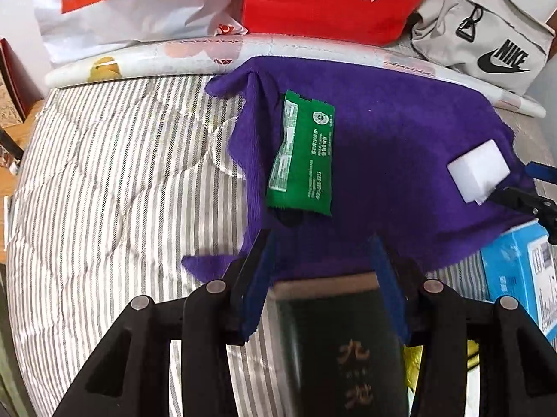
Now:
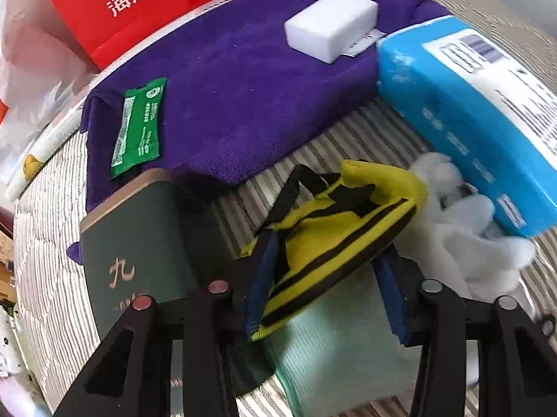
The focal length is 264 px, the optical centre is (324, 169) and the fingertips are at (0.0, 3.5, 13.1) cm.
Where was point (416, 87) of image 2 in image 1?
[510, 266]
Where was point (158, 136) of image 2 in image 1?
[331, 187]
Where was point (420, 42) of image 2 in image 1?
[527, 241]
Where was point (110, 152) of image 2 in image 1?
[266, 164]
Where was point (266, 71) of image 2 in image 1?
[424, 179]
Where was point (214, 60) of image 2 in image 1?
[385, 130]
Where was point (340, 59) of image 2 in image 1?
[472, 203]
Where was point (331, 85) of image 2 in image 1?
[469, 237]
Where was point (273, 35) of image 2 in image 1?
[433, 139]
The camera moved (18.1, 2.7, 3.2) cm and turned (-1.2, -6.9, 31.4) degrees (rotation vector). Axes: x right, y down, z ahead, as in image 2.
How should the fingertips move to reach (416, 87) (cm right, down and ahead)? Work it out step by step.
Same point in image 1: (510, 266)
Lens distortion: too large to triangulate
Depth ~ 15.3 cm
Right of the camera ~ 5.8 cm
Down from the camera ~ -5.1 cm
Offset = (right, down, depth) - fingertips = (5.8, -5.1, 15.3) - (0.0, 3.5, 13.1) = (5.8, -8.6, 2.2) cm
Is that point where the fingertips would close? no
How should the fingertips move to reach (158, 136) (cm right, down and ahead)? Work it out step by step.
Same point in image 1: (331, 187)
Lens distortion: too large to triangulate
Depth ~ 20.1 cm
Right of the camera ~ -14.8 cm
Down from the camera ~ -3.0 cm
Offset = (right, down, depth) - fingertips = (-14.8, -3.0, 20.1) - (0.0, 3.5, 13.1) = (-14.8, -6.5, 7.0) cm
Is that point where the fingertips would close? no
